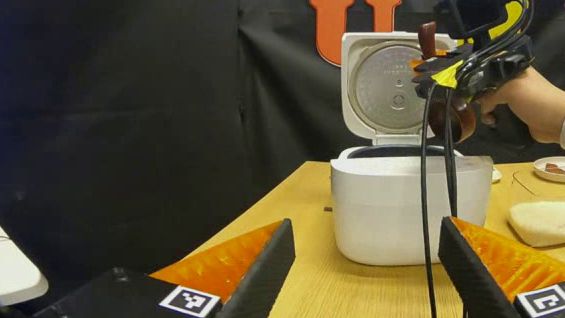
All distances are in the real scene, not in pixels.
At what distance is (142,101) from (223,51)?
0.370 metres

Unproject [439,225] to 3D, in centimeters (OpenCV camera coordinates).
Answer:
(19.6, 10.9, 37.9)

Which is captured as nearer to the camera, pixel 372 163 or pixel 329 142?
pixel 372 163

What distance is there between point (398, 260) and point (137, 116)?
2.550 feet

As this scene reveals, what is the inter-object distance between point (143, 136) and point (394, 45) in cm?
73.9

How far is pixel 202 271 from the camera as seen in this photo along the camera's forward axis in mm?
118

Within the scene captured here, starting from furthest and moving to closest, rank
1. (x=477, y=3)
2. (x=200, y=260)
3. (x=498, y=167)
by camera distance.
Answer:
(x=498, y=167)
(x=477, y=3)
(x=200, y=260)

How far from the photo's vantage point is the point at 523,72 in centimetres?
25.5

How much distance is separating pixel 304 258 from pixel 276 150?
0.758 meters

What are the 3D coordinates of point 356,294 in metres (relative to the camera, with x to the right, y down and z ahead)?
(0.080, 0.209, 0.386)

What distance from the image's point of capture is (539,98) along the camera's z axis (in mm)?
244

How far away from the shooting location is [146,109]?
0.877 meters

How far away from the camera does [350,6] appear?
3.232 feet

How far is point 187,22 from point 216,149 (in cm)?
48.5

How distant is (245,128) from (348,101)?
2.096 feet

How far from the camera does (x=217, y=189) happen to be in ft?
3.727

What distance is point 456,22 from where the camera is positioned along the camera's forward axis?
0.853 feet

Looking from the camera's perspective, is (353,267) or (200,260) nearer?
(200,260)

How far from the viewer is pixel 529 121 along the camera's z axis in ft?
0.867

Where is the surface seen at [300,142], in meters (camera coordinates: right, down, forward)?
(0.067, -0.069, 1.192)

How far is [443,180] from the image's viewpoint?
0.356 meters

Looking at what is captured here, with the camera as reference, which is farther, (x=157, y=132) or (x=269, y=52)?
(x=269, y=52)

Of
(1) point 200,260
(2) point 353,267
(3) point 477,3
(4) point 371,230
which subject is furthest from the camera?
(2) point 353,267
